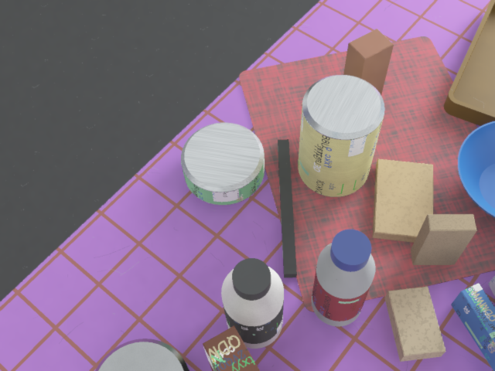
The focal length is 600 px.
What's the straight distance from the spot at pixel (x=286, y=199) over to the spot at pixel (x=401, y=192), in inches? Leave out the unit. 5
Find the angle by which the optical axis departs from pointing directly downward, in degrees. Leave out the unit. 31
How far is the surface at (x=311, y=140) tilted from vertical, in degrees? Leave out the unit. 0
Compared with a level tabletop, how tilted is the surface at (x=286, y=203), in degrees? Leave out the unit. 0
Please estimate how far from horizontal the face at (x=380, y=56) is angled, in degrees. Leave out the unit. 89
